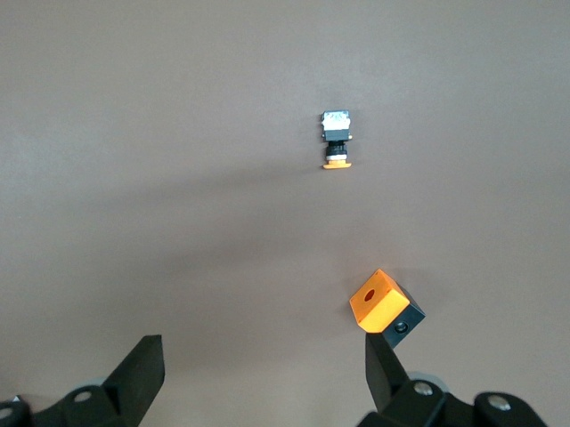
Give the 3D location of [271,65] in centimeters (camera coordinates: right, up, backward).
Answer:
(-2.2, 20.6, -47.3)

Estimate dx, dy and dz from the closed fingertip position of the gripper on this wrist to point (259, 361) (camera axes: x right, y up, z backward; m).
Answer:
(-0.036, -0.188, -0.415)

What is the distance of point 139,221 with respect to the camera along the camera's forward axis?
0.52 m

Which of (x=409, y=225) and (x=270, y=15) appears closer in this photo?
(x=270, y=15)

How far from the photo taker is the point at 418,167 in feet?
1.66

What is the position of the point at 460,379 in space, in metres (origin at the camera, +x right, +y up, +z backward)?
(0.298, -0.283, -0.586)

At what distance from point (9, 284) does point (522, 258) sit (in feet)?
2.67

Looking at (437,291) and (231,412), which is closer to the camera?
(437,291)

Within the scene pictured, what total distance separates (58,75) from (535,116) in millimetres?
677

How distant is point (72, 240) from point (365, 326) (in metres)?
0.46

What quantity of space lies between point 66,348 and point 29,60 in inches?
17.73

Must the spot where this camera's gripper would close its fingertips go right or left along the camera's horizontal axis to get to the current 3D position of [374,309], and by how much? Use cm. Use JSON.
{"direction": "right", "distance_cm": 13.1}

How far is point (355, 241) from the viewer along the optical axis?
53.0cm

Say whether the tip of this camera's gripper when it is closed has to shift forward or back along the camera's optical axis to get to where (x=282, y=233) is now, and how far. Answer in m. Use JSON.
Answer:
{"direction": "forward", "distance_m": 0.364}

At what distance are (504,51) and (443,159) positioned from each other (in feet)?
0.54

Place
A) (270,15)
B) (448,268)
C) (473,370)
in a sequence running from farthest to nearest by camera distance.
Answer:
(473,370) > (448,268) > (270,15)

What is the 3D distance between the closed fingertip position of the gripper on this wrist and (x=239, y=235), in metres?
0.37

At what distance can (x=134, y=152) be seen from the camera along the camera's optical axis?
1.642ft

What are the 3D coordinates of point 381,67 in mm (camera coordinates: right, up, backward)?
(130, 204, -474)

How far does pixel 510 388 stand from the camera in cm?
59.1

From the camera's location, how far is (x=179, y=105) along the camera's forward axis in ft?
1.59

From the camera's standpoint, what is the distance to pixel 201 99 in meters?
0.48

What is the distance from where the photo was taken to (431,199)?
1.692 ft

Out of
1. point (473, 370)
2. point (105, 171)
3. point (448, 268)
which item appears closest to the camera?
point (105, 171)

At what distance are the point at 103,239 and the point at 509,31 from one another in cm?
65.6

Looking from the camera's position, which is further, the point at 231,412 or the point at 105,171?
the point at 231,412

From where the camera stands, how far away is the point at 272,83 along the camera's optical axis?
479mm
